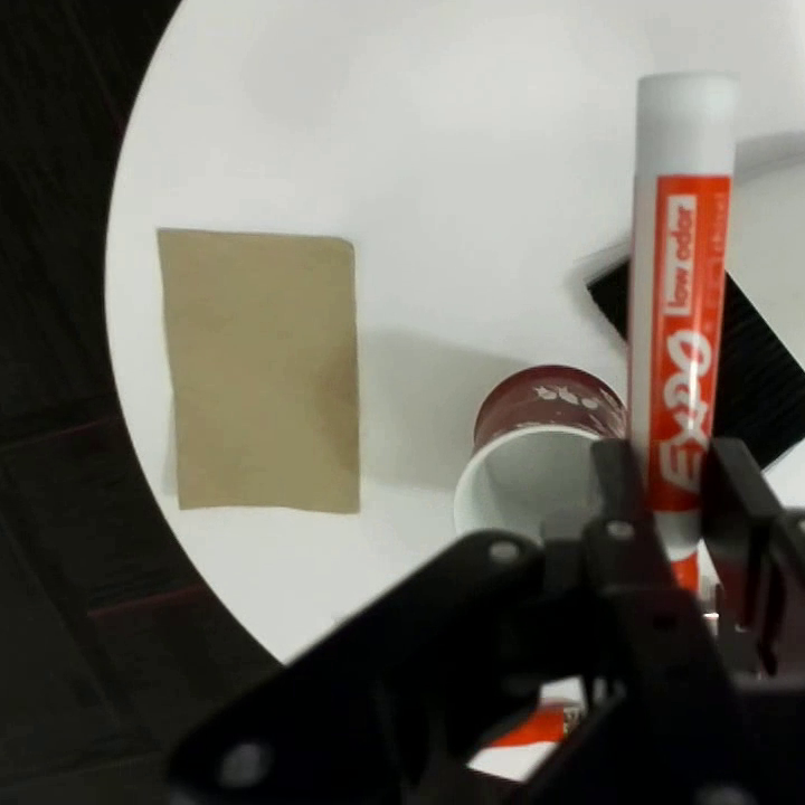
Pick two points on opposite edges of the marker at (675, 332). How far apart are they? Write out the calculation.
Real size ~ 1.7 cm
Edges: (627, 330), (721, 334)
Size in the image = sqrt((721 - 627)**2 + (334 - 330)**2) = 94 px
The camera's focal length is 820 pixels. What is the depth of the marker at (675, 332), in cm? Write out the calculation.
Depth = focal length * real size / size in the image = 820 * 1.7 / 94 = 14.8 cm
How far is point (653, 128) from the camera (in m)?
0.143
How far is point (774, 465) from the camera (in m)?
0.472
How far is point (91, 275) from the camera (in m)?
1.186
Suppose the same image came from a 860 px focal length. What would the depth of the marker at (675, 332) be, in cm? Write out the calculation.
Depth = focal length * real size / size in the image = 860 * 1.7 / 94 = 15.6 cm
